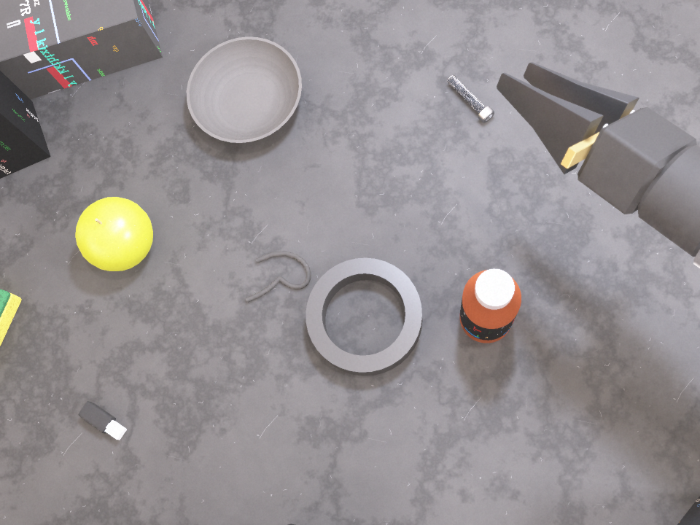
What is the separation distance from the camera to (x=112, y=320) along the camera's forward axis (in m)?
0.762

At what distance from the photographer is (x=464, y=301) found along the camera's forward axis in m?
0.649

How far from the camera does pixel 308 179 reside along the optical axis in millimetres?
781

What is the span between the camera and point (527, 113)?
0.545m

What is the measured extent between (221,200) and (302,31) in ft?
0.664

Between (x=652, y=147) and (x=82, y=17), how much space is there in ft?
1.826

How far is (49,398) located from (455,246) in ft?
1.351

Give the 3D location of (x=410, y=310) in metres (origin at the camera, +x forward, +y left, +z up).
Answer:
(0.710, -0.054, -0.043)

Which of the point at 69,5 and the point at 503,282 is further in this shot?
the point at 69,5

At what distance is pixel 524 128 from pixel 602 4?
0.522 feet

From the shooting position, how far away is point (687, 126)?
0.755 m

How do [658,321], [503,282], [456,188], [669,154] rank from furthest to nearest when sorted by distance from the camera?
[456,188] → [658,321] → [503,282] → [669,154]

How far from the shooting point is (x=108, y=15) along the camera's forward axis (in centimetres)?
76.9

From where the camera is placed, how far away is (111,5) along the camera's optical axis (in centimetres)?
77.2

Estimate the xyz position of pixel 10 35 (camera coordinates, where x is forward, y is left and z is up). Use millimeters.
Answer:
(775, 334, 224)

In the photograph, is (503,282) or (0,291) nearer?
(503,282)

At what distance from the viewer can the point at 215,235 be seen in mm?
775
